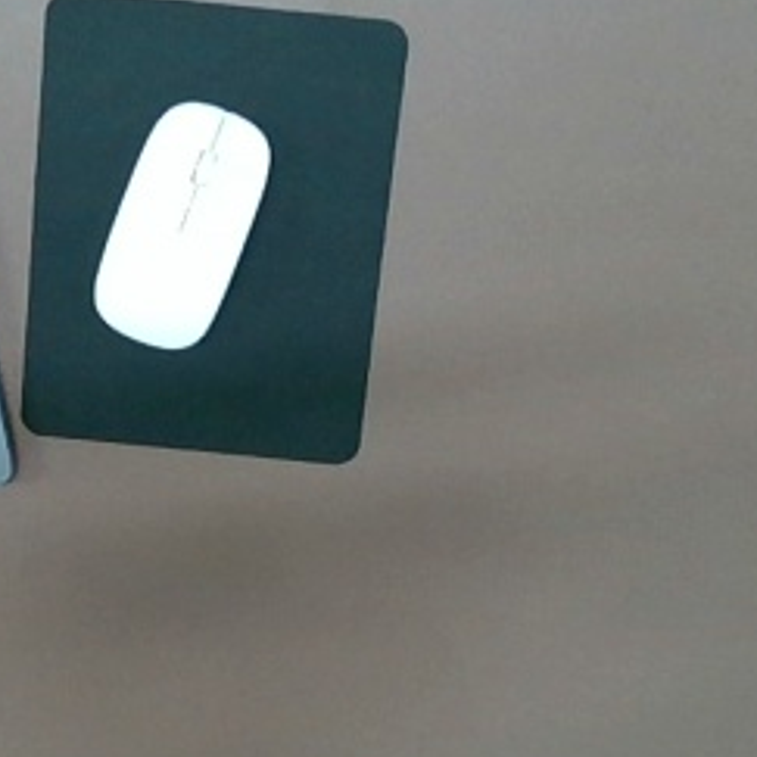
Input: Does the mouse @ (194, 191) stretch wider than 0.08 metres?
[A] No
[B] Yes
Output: A
